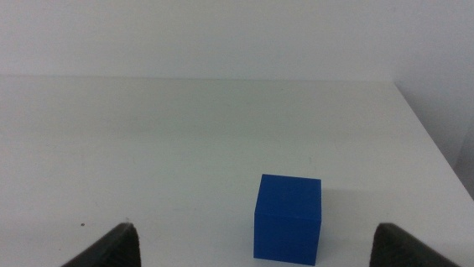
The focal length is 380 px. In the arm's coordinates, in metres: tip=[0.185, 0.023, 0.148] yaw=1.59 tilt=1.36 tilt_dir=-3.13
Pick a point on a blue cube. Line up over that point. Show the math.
Blue cube: at (287, 219)
Spot straight below the gripper: below the picture
Gap right in the picture: about 0.032 m
Gap up in the picture: about 0.123 m
Picture right, in the arm's axes = (cos(yaw), sin(yaw)) = (cos(1.59), sin(1.59)) = (-0.019, 1.000)
Picture up, in the arm's axes = (-sin(yaw), cos(yaw)) = (-1.000, -0.019)
Move = gap right * picture right + gap up * picture up = 0.032 * (-0.019, 1.000) + 0.123 * (-1.000, -0.019) = (-0.124, 0.030) m
Target = tip + move = (0.185, 0.023) + (-0.124, 0.030) = (0.061, 0.053) m
Distance to move = sqrt((-0.124)^2 + 0.030^2) = 0.128 m
Lined up already (within 0.02 m)? 0.128 >= 0.02, so no
